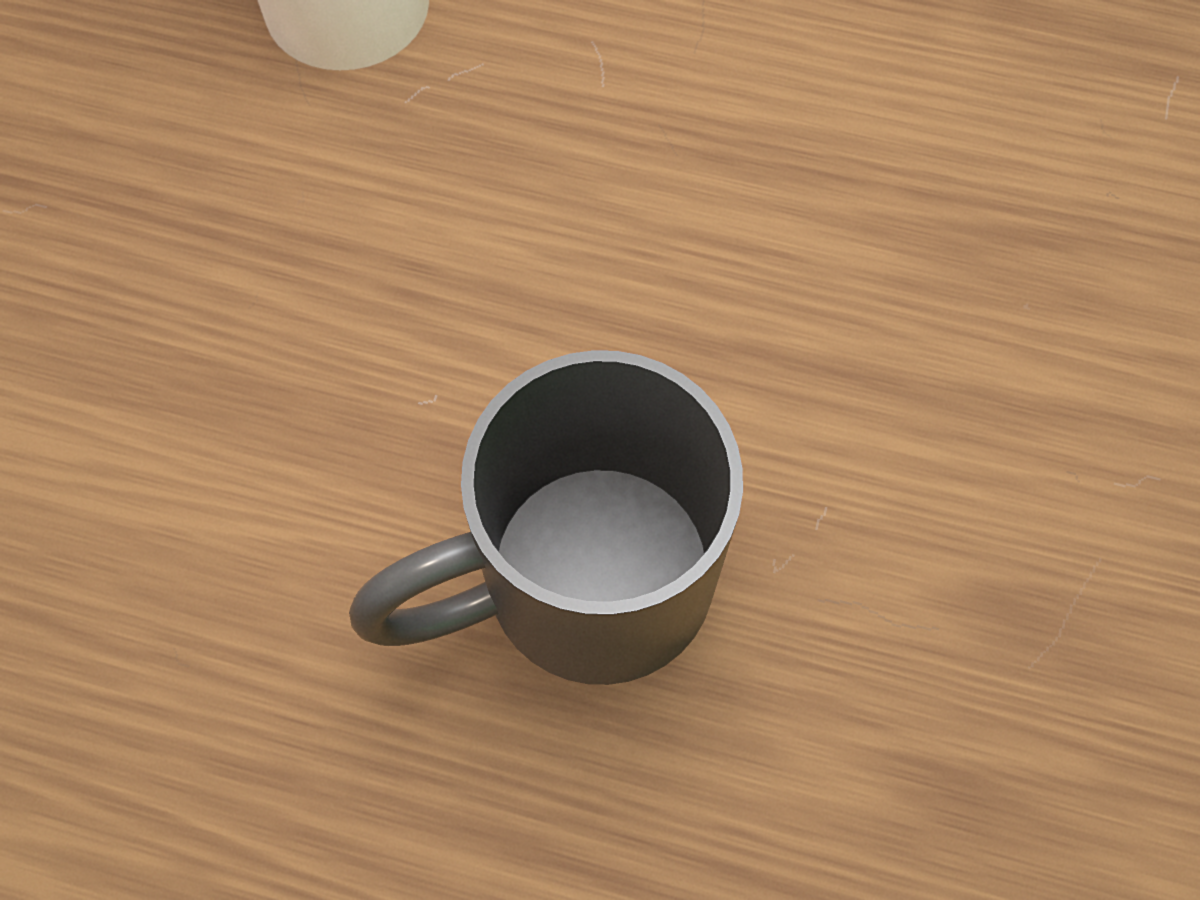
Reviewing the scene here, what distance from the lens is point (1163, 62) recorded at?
45.6 centimetres

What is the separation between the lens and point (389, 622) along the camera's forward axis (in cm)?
33.3

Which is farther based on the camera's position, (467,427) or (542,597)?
(467,427)

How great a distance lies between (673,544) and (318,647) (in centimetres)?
10.9

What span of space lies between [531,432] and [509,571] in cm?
5.7

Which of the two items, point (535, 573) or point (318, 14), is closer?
point (535, 573)

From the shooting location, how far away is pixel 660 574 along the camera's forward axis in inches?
14.95

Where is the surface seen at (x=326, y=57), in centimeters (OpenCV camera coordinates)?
(-9.6, -13.8, 44.8)

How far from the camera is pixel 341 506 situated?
0.392m

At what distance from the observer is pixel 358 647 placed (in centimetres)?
37.5

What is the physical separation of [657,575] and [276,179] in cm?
19.1

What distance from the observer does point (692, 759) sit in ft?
1.192

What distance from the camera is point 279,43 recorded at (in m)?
0.455

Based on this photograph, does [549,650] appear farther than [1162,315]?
No

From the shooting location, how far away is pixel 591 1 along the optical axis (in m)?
0.465

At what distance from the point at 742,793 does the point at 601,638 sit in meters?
0.076

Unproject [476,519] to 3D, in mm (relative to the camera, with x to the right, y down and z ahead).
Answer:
(-30, 17, 305)

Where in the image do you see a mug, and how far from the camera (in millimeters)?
(580, 522), 386 millimeters
